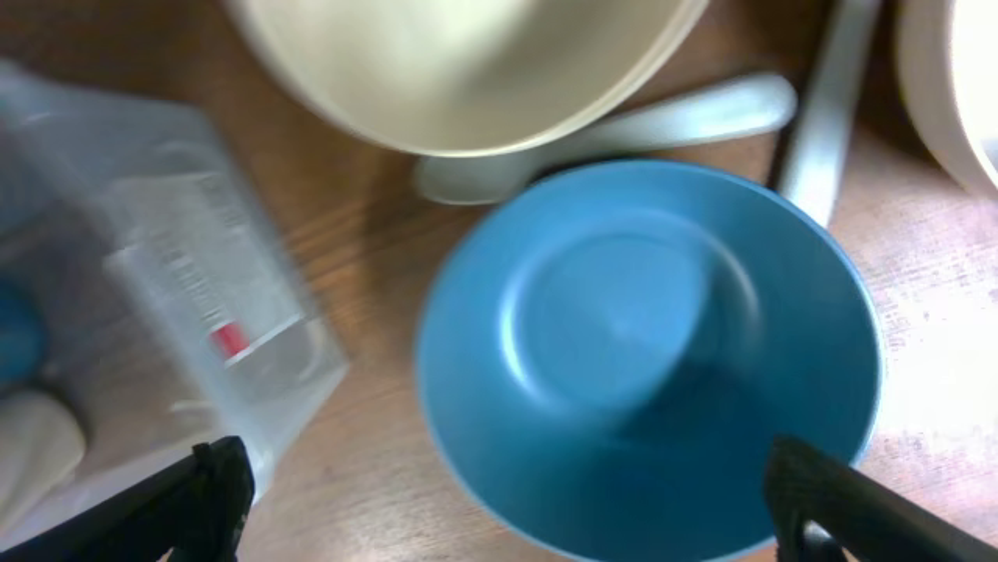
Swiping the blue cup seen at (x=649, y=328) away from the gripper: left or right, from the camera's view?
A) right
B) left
A
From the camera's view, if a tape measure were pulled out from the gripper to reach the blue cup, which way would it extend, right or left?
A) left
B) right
B
